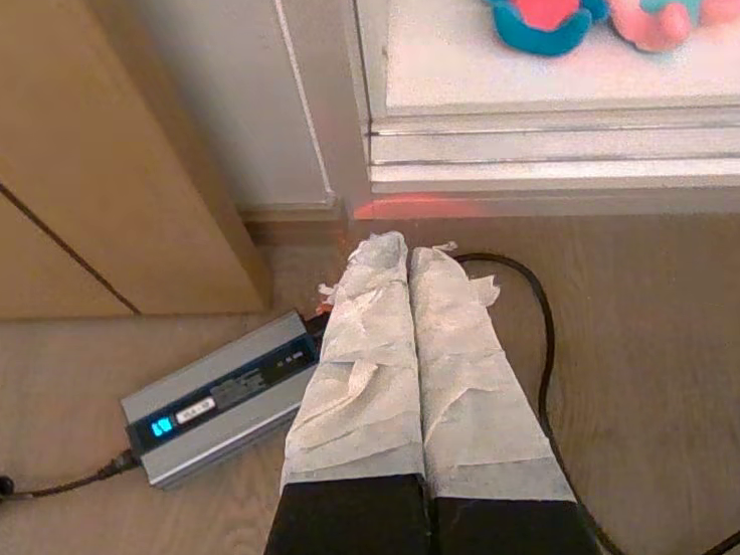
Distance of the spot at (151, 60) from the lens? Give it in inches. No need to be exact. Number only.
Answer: 18
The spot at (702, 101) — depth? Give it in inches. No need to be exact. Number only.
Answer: 31
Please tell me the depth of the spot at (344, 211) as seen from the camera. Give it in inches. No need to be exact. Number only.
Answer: 32
